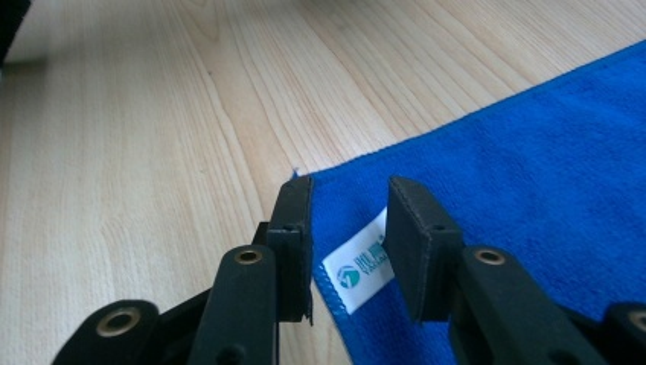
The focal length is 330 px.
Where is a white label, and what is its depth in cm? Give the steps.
Pixel: (360, 271)
Edges: (349, 239), (386, 283)
Size in the image = √((386 - 349)² + (283 - 239)²) = 57 px
True size ≈ 2.1 cm
Distance from the camera = focal length × true size / size in the image = 330 × 2.1 / 57 = 12.2 cm
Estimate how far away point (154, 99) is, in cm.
17.8
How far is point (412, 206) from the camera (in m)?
0.08
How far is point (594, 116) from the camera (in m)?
0.15
